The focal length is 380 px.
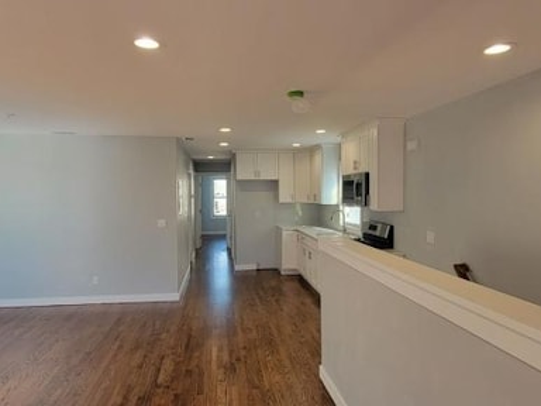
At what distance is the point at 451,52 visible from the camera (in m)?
2.18

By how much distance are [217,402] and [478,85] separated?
9.83 ft

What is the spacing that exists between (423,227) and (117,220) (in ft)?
12.7

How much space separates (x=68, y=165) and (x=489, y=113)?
16.1 feet

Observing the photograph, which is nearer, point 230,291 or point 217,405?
point 217,405

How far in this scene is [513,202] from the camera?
2698 mm

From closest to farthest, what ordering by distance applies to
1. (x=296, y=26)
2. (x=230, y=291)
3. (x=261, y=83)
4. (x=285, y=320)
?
1. (x=296, y=26)
2. (x=261, y=83)
3. (x=285, y=320)
4. (x=230, y=291)

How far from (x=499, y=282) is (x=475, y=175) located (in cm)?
84

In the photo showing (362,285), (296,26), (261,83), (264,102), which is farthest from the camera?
(264,102)

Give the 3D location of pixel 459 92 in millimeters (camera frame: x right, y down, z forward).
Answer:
(1486, -867, 3018)

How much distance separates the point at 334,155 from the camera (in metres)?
6.27

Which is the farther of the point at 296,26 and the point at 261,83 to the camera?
the point at 261,83

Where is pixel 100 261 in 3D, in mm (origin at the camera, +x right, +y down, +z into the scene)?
(-2324, 800, 5245)

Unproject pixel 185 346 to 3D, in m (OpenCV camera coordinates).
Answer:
(-0.85, 1.42, 3.80)

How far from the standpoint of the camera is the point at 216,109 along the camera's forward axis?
353cm

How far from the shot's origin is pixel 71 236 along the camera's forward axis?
518 centimetres

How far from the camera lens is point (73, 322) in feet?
14.8

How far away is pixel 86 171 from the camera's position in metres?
5.16

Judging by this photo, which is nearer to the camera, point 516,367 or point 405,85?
point 516,367

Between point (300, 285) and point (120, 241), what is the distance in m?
2.85

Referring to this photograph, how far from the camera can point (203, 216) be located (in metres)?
12.8

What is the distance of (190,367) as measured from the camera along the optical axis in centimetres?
334

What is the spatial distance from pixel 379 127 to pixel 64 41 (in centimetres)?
306
